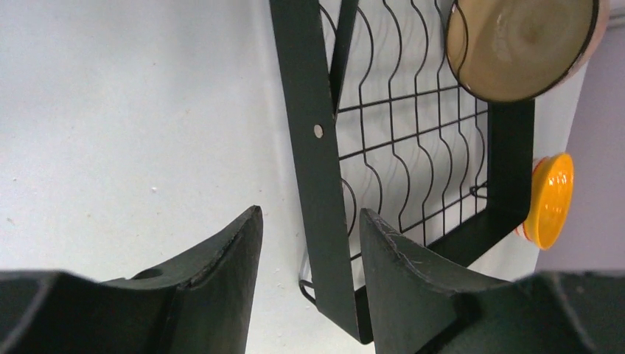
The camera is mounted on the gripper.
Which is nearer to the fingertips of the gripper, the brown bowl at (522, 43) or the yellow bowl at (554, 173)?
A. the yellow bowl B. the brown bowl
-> B
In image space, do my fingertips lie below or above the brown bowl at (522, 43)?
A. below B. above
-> A
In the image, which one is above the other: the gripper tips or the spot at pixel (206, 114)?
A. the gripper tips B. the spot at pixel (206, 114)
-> B
